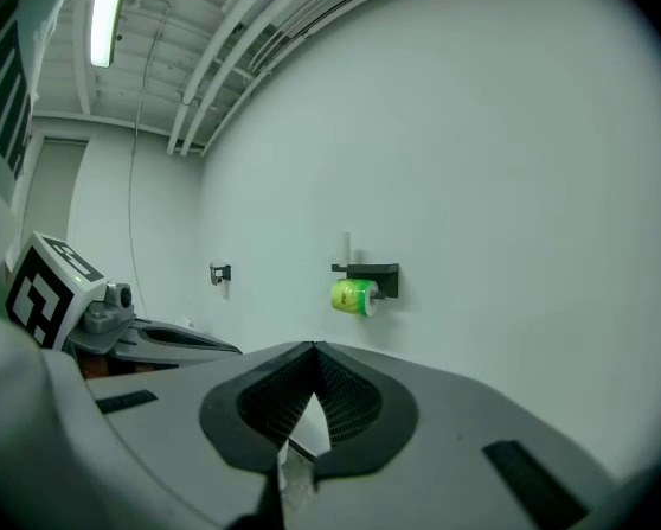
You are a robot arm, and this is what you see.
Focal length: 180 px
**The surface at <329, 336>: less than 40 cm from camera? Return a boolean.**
false

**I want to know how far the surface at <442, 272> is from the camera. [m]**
0.408 m or so.

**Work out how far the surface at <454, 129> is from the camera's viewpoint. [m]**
I'd estimate 0.346 m.

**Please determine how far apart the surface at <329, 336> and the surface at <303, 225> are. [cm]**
About 43.0 cm apart.

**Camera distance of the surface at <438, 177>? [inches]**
15.4 in, roughly.

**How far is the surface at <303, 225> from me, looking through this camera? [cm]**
Close to 69.1 cm.

